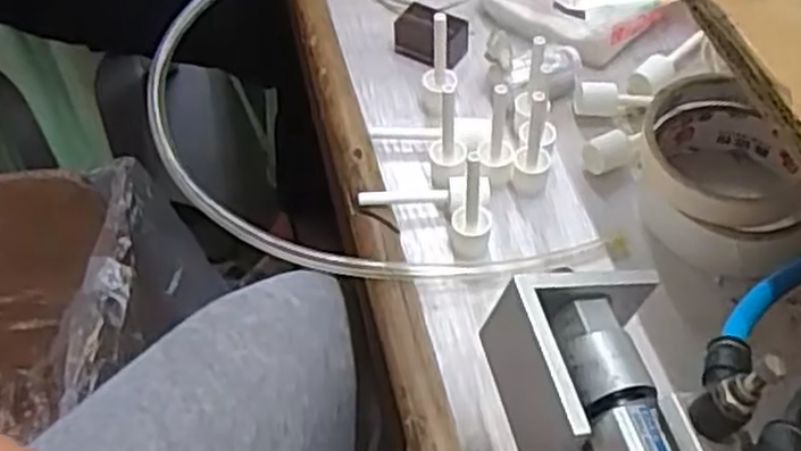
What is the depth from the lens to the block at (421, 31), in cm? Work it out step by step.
Edge pixels: (393, 35), (469, 35)
Real span across the view ≈ 4.5 cm
Span in the image = 469 - 393 = 76 px
Focal length ≈ 850 px
Depth = focal length × real span / span in the image = 850 × 4.5 / 76 = 50.3 cm
